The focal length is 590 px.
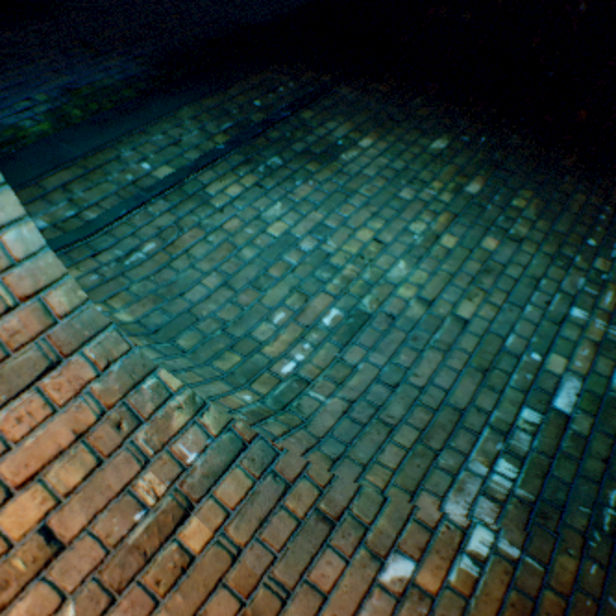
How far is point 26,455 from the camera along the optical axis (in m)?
1.40

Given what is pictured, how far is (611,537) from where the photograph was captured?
2116mm

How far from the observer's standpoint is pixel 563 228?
374cm

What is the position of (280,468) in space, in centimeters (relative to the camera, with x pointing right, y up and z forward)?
(-9, -52, 183)

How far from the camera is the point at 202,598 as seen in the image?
1473 millimetres

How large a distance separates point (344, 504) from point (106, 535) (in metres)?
0.78

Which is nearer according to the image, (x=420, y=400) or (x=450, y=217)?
(x=420, y=400)

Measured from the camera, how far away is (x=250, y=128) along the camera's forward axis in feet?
12.9

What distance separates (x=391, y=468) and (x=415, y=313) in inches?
38.1

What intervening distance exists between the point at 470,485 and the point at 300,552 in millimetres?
758

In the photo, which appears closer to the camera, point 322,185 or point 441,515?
point 441,515

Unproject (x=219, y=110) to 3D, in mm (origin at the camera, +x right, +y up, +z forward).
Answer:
(-606, 1256, 4106)

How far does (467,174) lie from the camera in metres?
4.03

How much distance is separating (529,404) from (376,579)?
3.87 ft

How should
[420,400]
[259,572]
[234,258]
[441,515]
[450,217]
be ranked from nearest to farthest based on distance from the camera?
1. [259,572]
2. [441,515]
3. [420,400]
4. [234,258]
5. [450,217]

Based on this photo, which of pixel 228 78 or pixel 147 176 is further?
pixel 228 78

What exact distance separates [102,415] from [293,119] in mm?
3048

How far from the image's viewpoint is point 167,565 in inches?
58.2

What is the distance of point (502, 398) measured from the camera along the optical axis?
2560mm

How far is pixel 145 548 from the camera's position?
1.47 meters

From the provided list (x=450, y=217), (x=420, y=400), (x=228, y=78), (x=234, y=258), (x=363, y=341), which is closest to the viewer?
(x=420, y=400)

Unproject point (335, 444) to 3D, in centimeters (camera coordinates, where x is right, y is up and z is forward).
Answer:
(10, -51, 212)

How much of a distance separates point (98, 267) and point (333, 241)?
1211mm
